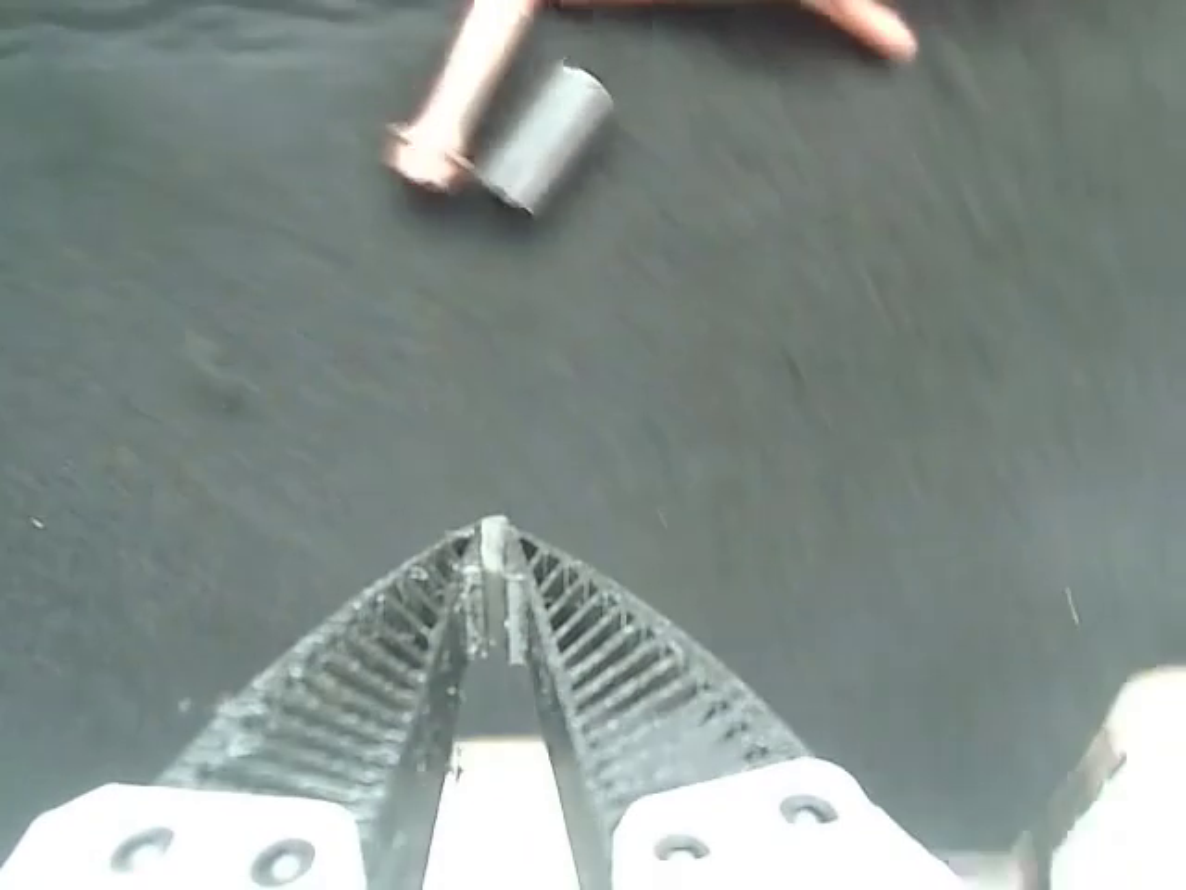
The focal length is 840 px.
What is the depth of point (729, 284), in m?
0.224
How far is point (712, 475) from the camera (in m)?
0.235
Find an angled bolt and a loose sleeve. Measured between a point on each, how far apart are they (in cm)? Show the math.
Angled bolt: at (456, 102), depth ≈ 19.9 cm
Loose sleeve: at (549, 138), depth ≈ 20.7 cm
Difference across the image ≈ 2.2 cm
Depth difference = 20.7 - 19.9 = 0.8 cm
Distance = sqrt(difference across the image^2 + depth difference^2) = sqrt(2.2^2 + 0.8^2) = 2.3 cm
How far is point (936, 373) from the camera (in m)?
0.232
